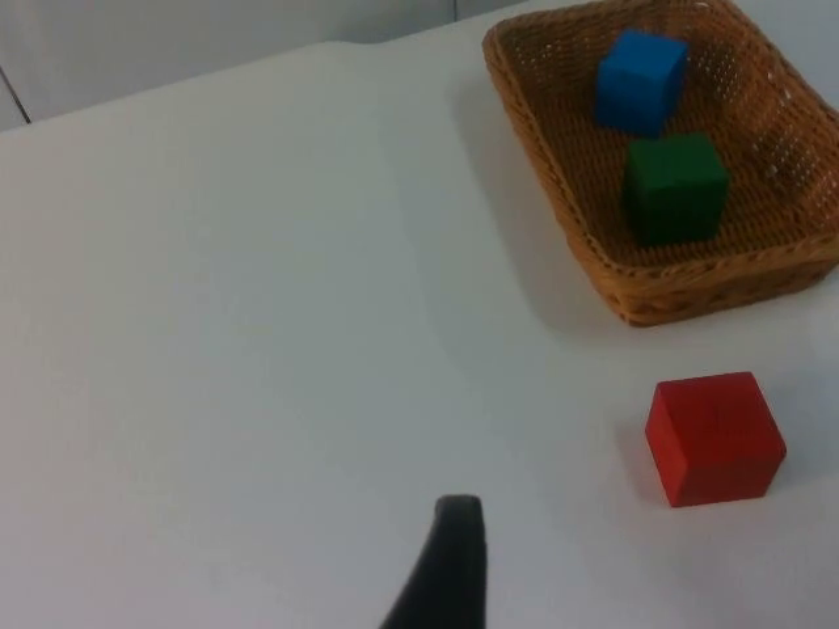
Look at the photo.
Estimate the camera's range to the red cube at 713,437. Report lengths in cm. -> 39.6 cm.
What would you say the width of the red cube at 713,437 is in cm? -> 6.8 cm.
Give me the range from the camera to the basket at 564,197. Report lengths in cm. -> 49.0 cm.
